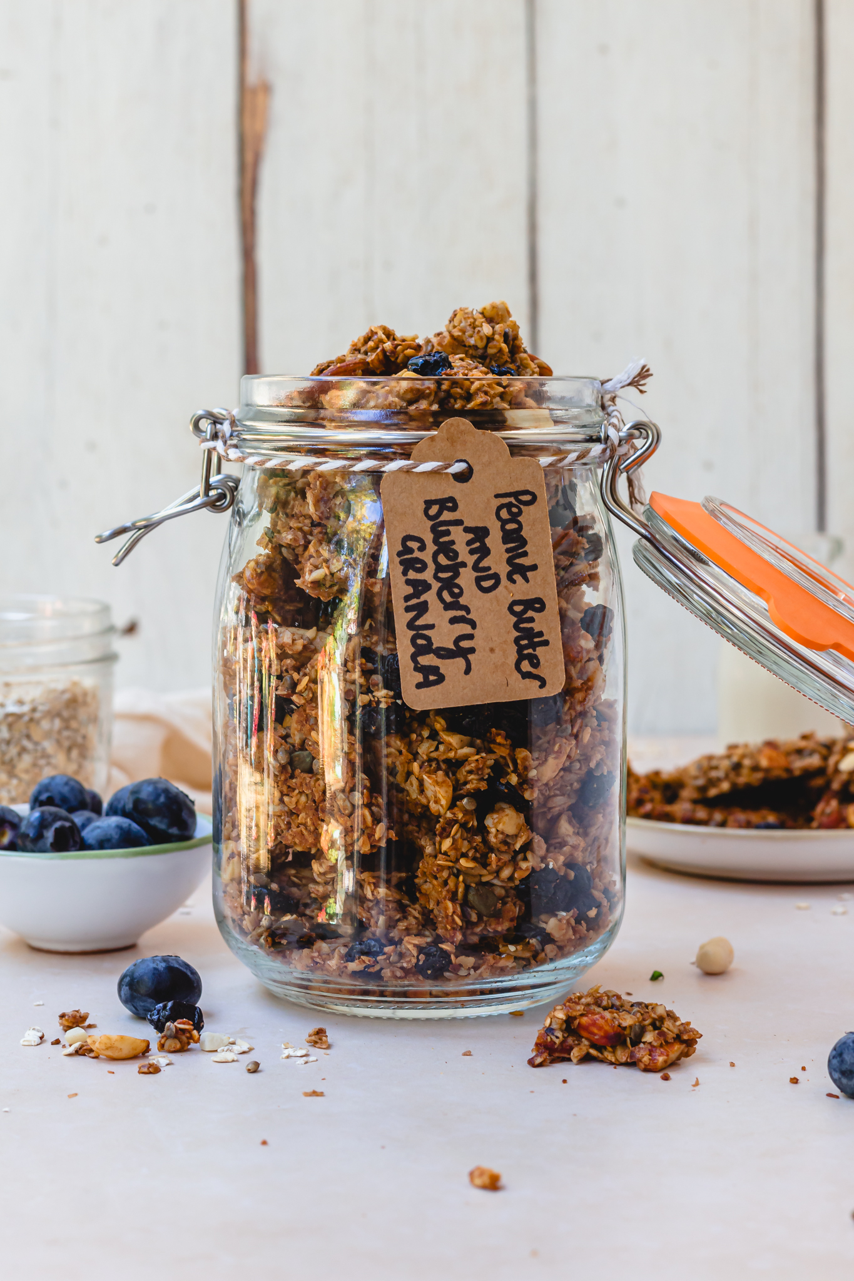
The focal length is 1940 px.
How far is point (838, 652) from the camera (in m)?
0.454
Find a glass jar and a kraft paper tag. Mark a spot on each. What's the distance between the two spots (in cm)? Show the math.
Glass jar: pixel (383, 772), depth: about 44.7 cm
Kraft paper tag: pixel (473, 574), depth: about 45.1 cm
Offset in the image plane: about 5.0 cm
Depth offset = 45.1 - 44.7 = 0.4 cm
Total distance = sqrt(offset in the image plane^2 + depth offset^2) = sqrt(5.0^2 + 0.4^2) = 5.0 cm
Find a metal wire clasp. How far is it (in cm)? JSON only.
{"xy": [194, 498], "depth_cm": 48.7}
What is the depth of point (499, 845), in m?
0.444
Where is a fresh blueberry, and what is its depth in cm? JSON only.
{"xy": [155, 810], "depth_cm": 52.0}
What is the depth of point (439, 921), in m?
0.444
